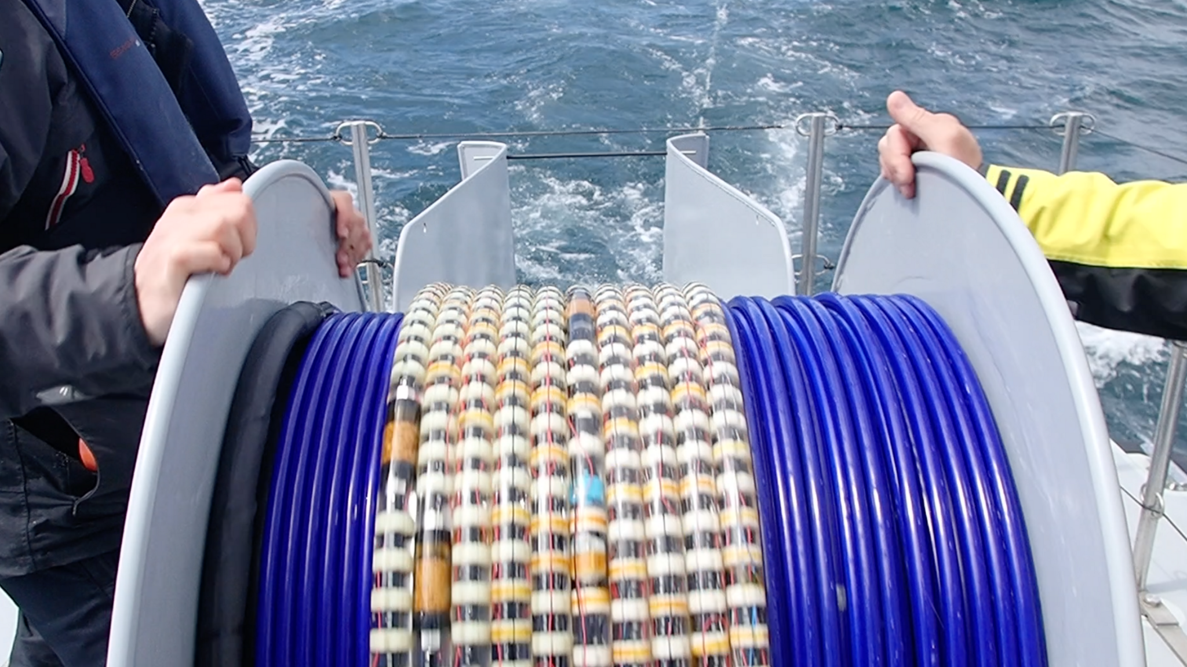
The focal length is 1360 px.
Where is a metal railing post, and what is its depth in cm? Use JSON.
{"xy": [367, 208], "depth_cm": 267.3}
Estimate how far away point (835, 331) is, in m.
1.74
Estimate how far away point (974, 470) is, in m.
1.60
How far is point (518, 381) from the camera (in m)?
1.66
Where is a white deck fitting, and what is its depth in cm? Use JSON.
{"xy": [462, 230], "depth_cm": 271.4}
